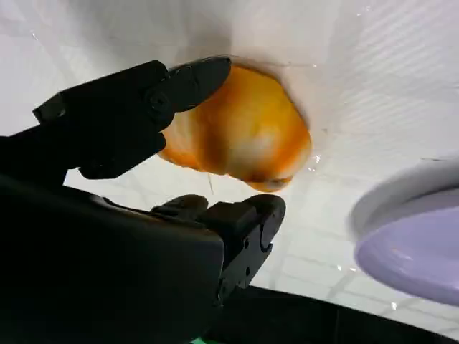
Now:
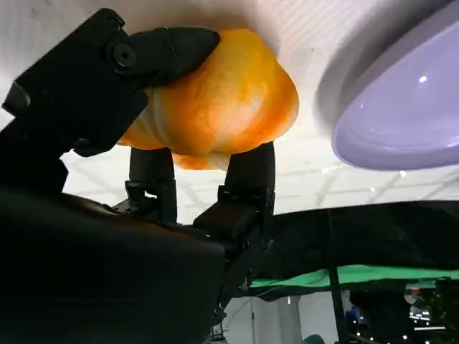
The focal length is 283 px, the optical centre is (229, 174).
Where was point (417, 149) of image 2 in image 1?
[431, 280]
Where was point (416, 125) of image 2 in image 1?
[432, 260]
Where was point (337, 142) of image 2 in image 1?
[358, 251]
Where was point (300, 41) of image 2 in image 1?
[348, 171]
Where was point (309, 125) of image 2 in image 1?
[339, 228]
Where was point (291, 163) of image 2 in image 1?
[315, 252]
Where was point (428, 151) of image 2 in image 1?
[441, 286]
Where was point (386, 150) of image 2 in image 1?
[401, 271]
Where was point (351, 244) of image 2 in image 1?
out of view
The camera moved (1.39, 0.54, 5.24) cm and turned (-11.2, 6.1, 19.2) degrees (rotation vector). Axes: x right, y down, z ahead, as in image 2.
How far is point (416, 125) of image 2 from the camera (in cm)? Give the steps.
Match in image 1: (432, 260)
Lens distortion: small
With the camera's turn undone = (432, 260) rotated by (11.2, -6.1, -19.2) degrees = (394, 140)
Parallax in x = 394 - 416 = -22 px
Pixels from centre = 394 - 229 = 165 px
Depth = (focal length * move right - pixels from centre * move ahead) / parallax = (283 * 1.39 - 165 * 5.24) / (-22) = (393.37 - 864.6) / (-22) = -471.23 / (-22) = 21.4 cm
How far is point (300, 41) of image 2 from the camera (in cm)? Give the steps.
Match in image 1: (348, 171)
Lens distortion: small
With the camera's turn undone = (348, 171) rotated by (11.2, -6.1, -19.2) degrees = (301, 83)
Parallax in y = 83 - 41 = 42 px
Pixels from centre = 83 - 174 = -91 px
Depth = (focal length * move down - pixels from centre * move ahead) / parallax = (283 * 0.54 - (-91) * 5.24) / 42 = (152.82 - (-476.84)) / 42 = 629.66 / 42 = 15.0 cm
